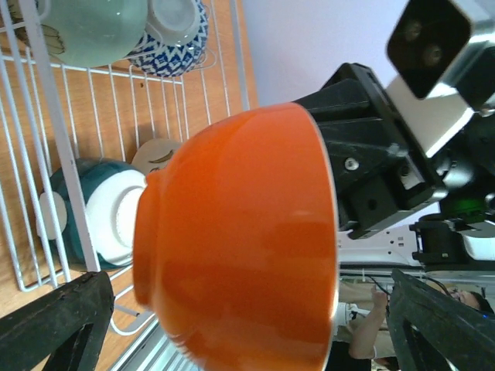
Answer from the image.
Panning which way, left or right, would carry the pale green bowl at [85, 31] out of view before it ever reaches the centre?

right

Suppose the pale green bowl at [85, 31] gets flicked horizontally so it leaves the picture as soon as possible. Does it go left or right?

left

